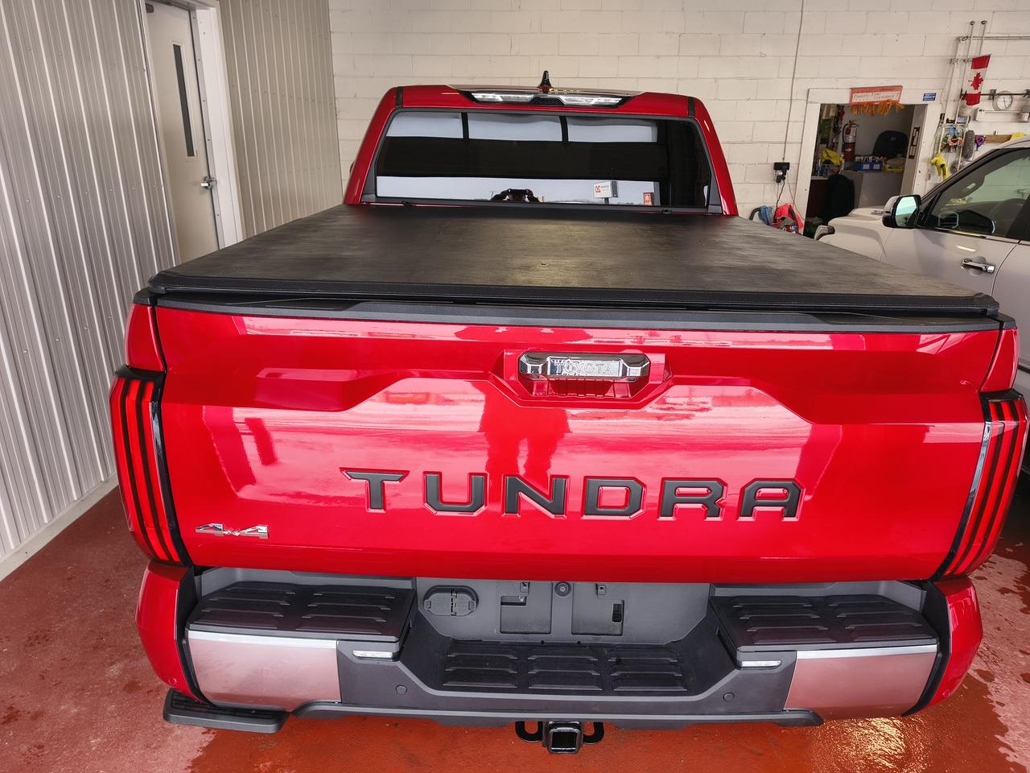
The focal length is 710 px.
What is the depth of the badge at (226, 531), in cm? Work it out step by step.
Endpoints: (195, 529), (268, 532)
Actual span ≈ 16.2 cm
Span in pixels = √((268 - 195)² + (532 - 529)²) = 73 px
Distance from the camera = focal length · actual span / span in pixels = 710 · 16.2 / 73 = 157.6 cm
